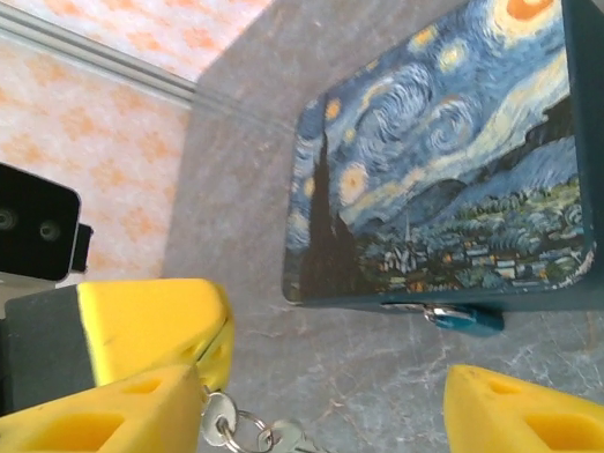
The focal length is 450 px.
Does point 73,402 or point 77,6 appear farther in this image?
point 77,6

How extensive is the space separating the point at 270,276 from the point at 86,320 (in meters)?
0.306

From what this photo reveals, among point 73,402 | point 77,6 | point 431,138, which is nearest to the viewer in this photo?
point 73,402

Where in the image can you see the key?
(298, 440)

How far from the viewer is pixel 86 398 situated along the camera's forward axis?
77mm

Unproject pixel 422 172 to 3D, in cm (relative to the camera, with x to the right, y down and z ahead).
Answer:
(5.2, -2.3, 19.3)

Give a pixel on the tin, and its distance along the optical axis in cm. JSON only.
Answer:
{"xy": [456, 150], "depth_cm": 17.9}

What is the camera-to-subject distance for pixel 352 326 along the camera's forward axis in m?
0.320

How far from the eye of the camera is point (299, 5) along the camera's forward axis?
509 millimetres

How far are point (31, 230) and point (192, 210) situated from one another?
0.473 metres

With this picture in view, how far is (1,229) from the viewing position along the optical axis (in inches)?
6.82

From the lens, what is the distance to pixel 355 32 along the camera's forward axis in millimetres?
400

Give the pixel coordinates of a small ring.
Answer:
[254, 437]

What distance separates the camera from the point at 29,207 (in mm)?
184

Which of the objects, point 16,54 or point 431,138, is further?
point 16,54

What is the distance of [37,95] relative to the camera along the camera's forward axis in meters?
0.712

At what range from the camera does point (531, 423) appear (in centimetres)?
6.9

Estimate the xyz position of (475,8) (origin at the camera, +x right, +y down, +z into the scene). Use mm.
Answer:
(74, -93, 186)

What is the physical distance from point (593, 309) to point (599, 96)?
89mm
